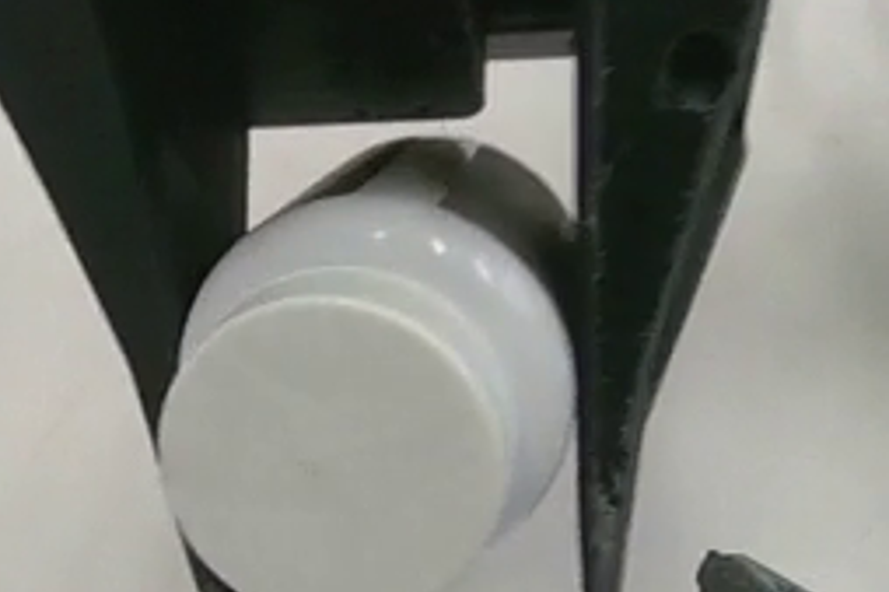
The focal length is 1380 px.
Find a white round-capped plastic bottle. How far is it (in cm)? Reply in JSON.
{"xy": [365, 418], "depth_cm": 14.9}
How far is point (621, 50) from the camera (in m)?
0.150
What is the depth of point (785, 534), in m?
0.355
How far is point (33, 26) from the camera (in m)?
0.161
